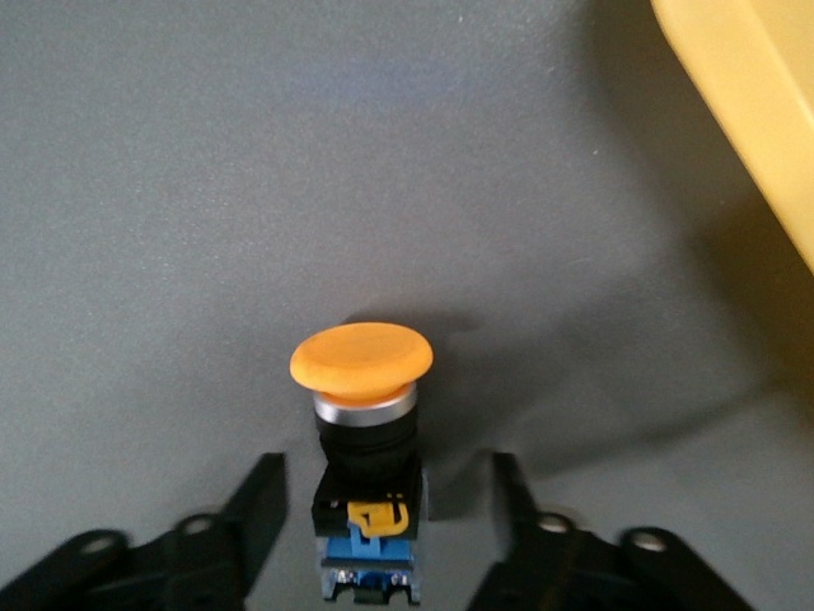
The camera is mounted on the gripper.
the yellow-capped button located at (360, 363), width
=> around 37 mm
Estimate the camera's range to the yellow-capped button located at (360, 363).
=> around 127 mm
